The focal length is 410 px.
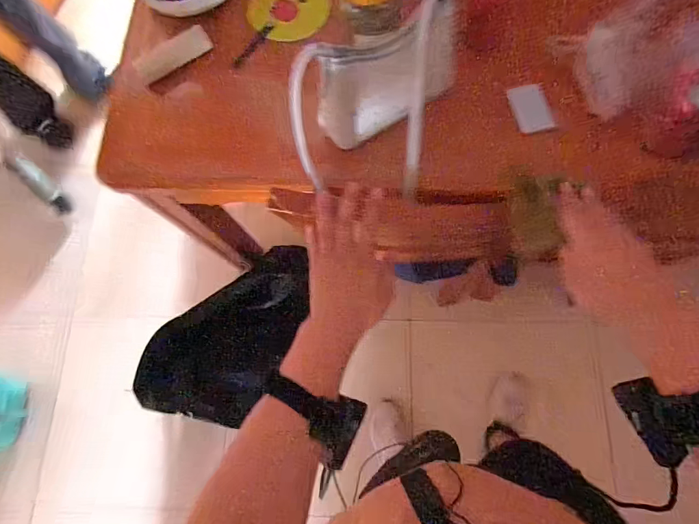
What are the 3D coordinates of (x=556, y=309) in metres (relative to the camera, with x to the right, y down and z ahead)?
(0.596, 0.137, 1.179)

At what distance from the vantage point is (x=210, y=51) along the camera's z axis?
803mm

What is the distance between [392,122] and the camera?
684 millimetres

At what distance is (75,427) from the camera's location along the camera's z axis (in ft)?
4.482

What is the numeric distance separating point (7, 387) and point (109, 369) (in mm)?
275

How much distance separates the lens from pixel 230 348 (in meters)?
1.238

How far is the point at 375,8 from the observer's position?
657 millimetres

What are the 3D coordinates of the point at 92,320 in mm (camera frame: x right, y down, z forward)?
(-888, 203, 1421)

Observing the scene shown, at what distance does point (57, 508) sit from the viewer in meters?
1.320

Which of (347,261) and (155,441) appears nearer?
(347,261)

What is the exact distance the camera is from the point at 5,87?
1.587 meters

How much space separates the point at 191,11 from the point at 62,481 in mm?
1455

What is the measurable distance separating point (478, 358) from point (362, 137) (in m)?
0.870

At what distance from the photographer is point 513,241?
1.109m

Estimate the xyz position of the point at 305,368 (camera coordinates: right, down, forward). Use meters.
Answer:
(-0.043, 0.106, 0.407)

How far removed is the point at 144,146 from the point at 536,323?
43.83 inches

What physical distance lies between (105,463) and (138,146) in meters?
1.186

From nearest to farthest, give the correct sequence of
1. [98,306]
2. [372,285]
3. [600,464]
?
[372,285] < [600,464] < [98,306]

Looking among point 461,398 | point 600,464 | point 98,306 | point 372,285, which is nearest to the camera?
point 372,285

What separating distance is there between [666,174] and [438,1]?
0.543 metres

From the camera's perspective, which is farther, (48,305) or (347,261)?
(48,305)

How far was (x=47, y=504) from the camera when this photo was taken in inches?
51.32

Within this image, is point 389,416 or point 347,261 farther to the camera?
point 389,416
